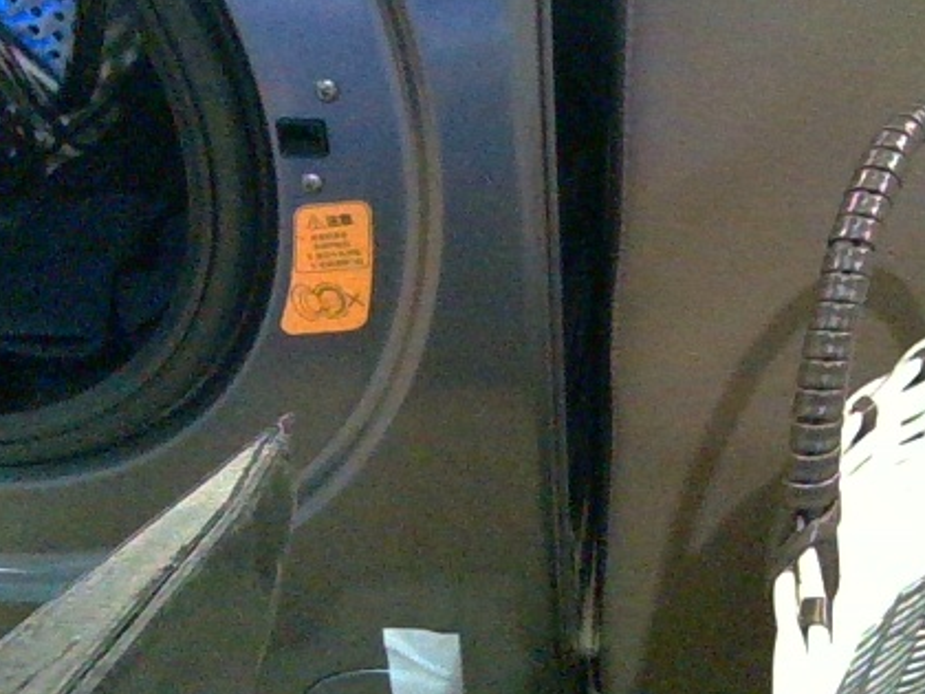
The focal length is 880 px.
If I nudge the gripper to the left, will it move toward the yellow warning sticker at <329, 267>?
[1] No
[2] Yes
2
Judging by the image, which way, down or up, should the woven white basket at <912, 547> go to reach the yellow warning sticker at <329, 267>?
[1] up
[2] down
1
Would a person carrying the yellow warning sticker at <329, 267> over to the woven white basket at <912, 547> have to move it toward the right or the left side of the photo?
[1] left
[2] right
2
